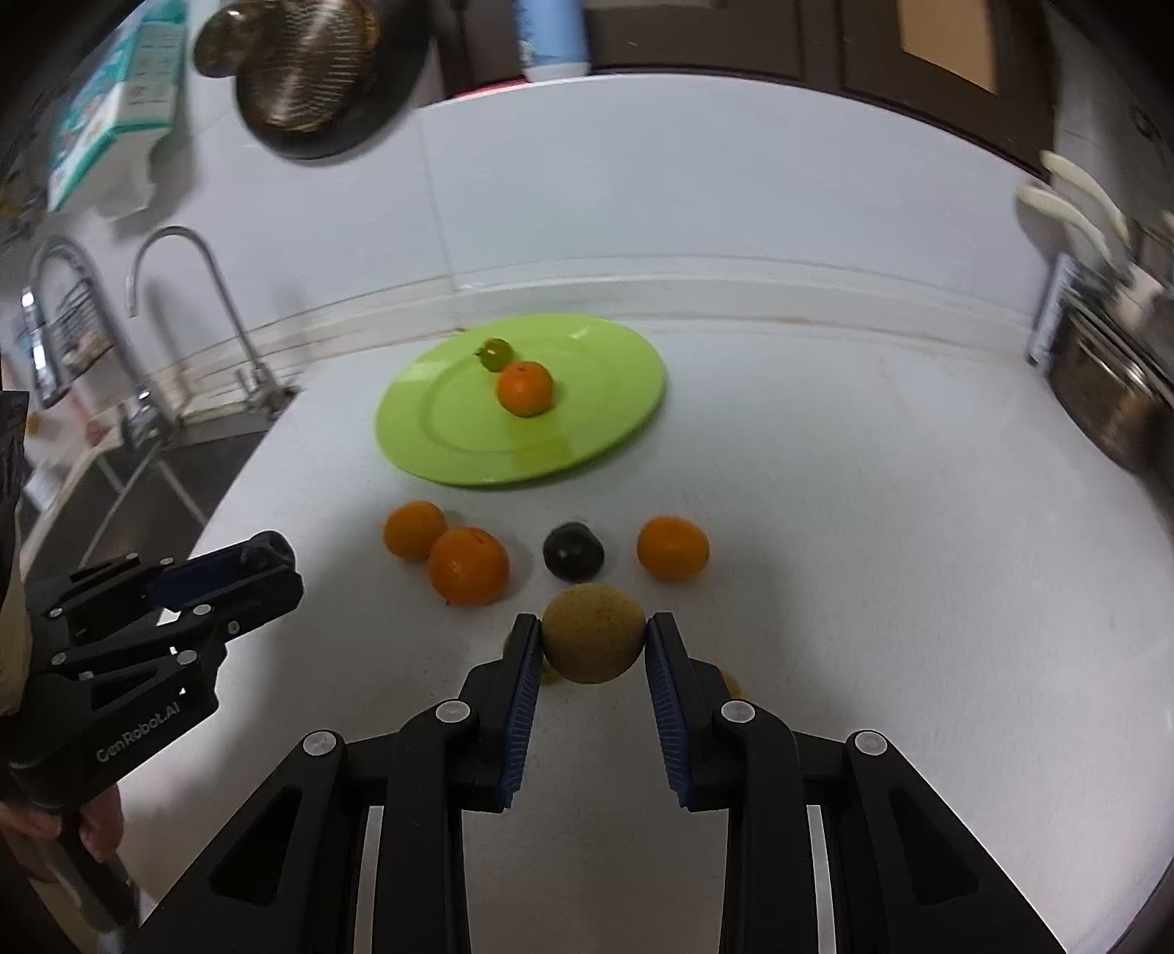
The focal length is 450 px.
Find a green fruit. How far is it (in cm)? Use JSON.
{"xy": [495, 352], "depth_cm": 34.6}
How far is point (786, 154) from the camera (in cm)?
28.4
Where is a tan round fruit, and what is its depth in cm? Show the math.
Position in the image: (593, 627)
Edges: (593, 584), (593, 683)
Size in the image = 683 - 584 = 99 px
True size: about 2.6 cm
Distance from the camera = focal length * true size / size in the image = 450 * 2.6 / 99 = 11.8 cm
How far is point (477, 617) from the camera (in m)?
0.215
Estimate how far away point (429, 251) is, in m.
0.379
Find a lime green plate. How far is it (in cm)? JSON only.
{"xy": [442, 425], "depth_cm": 31.5}
